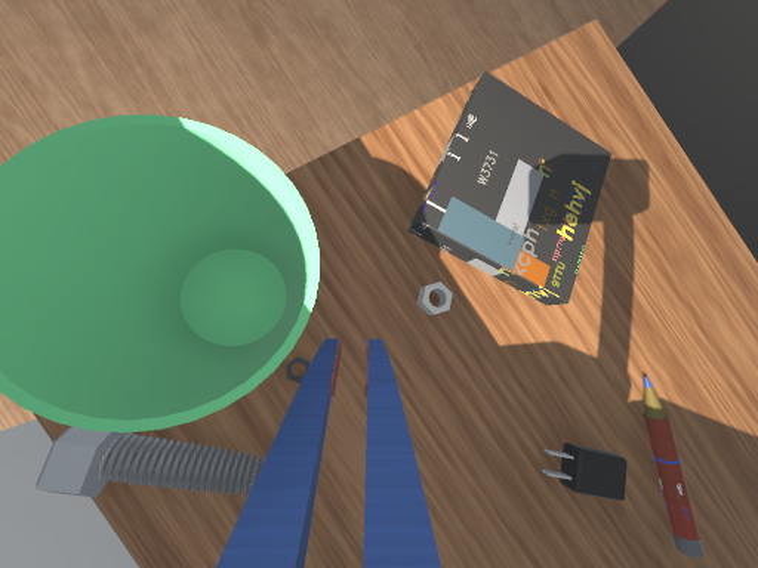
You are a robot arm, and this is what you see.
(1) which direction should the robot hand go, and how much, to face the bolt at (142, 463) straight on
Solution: 9.3 centimetres to the left, 2.8 centimetres down
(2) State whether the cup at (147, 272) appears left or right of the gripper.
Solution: left
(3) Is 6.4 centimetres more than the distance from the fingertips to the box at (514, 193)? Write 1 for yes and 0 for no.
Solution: 0
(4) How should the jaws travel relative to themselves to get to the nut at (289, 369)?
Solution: 3.7 centimetres to the left, 1.3 centimetres down, 0.6 centimetres back
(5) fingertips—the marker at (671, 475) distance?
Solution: 24.9 centimetres
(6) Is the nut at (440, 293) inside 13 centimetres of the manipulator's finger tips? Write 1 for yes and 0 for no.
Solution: 1
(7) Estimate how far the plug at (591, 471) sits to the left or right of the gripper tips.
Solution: 15.3 centimetres to the right
